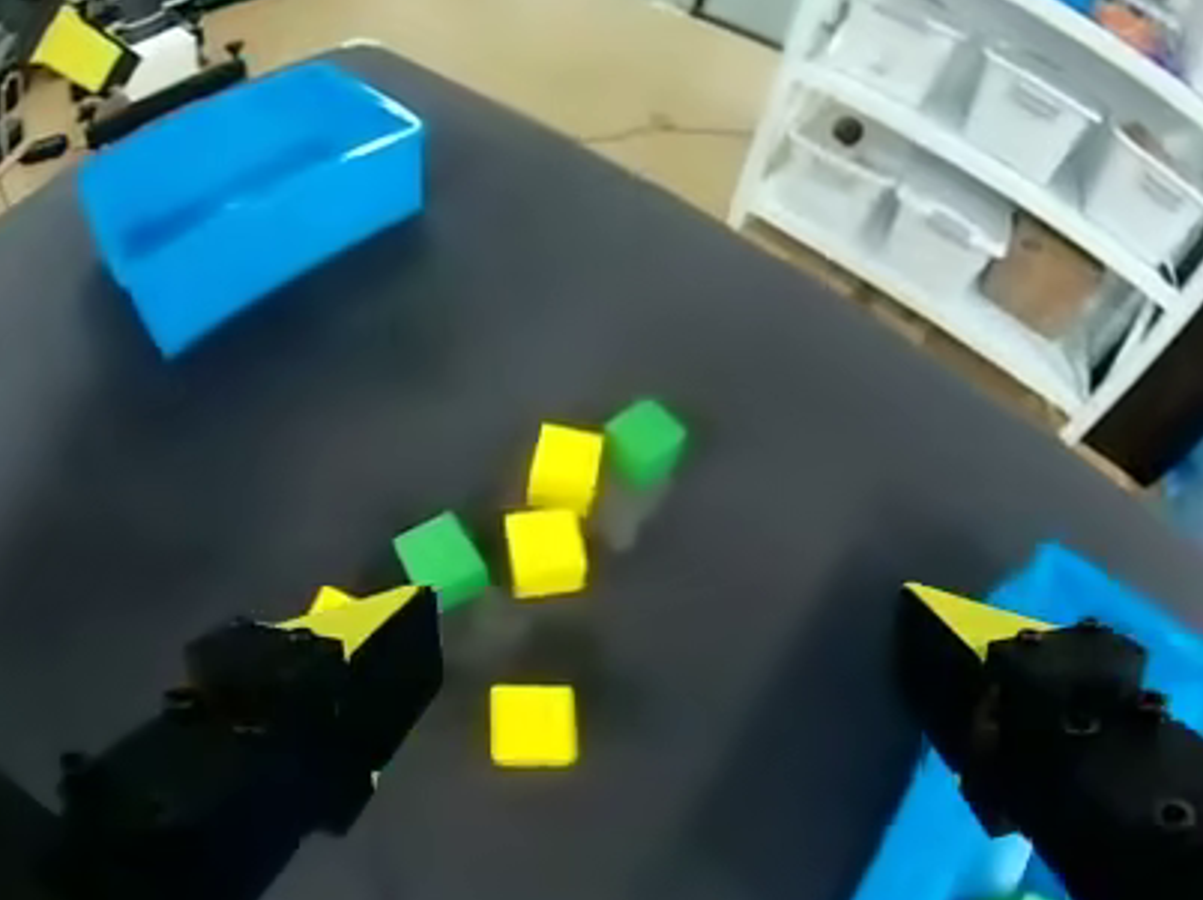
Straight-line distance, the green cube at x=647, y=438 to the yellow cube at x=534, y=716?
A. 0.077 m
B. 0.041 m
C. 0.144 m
C
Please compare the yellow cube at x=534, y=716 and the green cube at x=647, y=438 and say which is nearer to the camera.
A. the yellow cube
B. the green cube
A
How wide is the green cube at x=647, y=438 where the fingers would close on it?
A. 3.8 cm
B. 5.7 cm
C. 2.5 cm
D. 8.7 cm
A
